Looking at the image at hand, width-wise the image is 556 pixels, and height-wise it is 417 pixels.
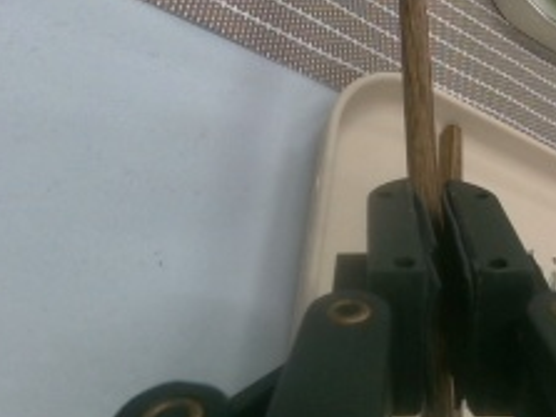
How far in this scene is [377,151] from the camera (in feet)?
0.570

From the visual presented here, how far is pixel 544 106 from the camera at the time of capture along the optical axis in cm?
23.5

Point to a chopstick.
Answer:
(415, 56)

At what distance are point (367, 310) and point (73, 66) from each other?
110mm

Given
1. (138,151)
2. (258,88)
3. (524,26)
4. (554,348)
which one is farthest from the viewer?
(524,26)

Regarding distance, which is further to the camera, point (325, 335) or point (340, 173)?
point (340, 173)

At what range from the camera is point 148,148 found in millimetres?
146

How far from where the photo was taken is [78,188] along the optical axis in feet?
0.443

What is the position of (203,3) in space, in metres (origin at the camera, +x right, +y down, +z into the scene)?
(-0.022, -0.063, 0.171)

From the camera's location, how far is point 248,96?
6.47 inches

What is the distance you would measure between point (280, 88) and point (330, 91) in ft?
0.062

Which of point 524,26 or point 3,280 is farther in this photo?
point 524,26

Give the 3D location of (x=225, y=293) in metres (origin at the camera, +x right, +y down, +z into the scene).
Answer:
(-0.012, 0.021, 0.138)

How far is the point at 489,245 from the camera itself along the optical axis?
78 millimetres

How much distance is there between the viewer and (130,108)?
148 millimetres

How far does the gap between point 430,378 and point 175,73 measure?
0.113 m

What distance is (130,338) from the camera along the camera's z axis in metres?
0.126

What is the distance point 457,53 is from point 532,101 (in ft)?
0.147
